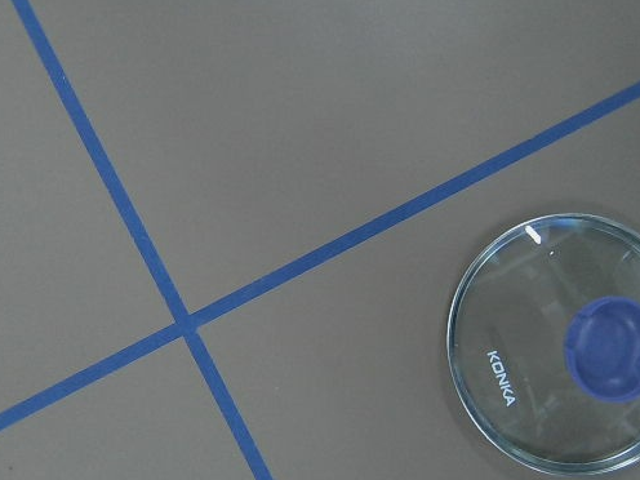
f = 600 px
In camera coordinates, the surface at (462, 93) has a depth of 42.0 cm.
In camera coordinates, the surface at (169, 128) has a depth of 39.9 cm.
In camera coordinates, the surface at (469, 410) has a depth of 40.1 cm.
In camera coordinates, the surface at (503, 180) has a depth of 41.9 cm.
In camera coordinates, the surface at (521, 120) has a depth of 42.3 cm.
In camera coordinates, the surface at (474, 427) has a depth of 40.4 cm.
